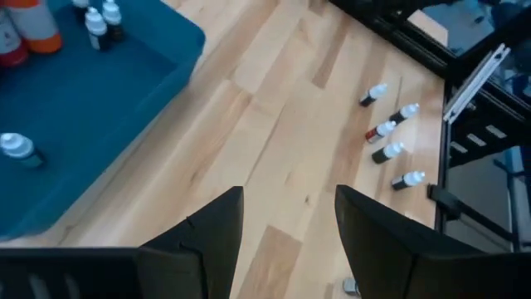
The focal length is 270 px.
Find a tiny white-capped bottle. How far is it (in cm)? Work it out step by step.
Location: (17, 145)
Opposite edges: (15, 160), (28, 138)
Apparent span = sqrt((28 - 15)**2 + (160 - 138)**2) = 26 px
Physical span ~ 2.0 cm
Distance = focal length * physical span / apparent span = 270 * 2.0 / 26 = 20.8 cm
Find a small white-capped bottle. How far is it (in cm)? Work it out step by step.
Location: (411, 178)
Opposite edges: (391, 185), (424, 175)
Apparent span = sqrt((424 - 391)**2 + (185 - 175)**2) = 34 px
Physical span ~ 4.5 cm
Distance = focal length * physical span / apparent span = 270 * 4.5 / 34 = 35.7 cm
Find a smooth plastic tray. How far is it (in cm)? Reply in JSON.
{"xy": [84, 95], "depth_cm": 28.6}
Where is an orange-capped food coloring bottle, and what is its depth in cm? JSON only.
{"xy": [30, 13], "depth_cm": 24.6}
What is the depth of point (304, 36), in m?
0.45
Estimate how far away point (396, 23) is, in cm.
53.2
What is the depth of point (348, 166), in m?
0.38
